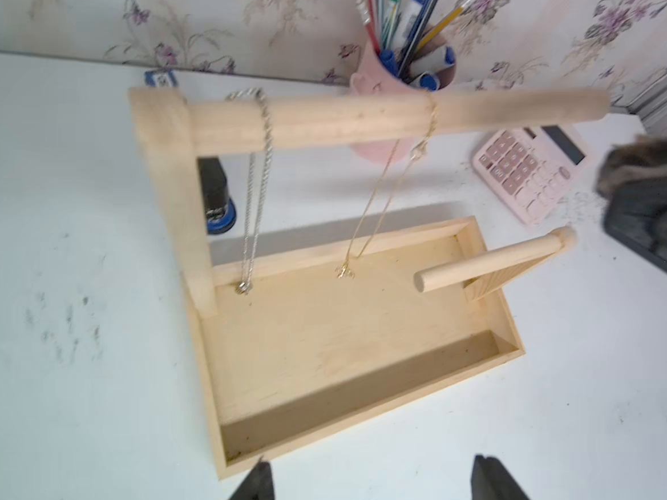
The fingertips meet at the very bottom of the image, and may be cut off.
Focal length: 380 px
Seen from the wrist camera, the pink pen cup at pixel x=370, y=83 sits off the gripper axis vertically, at 6.4 centimetres up.
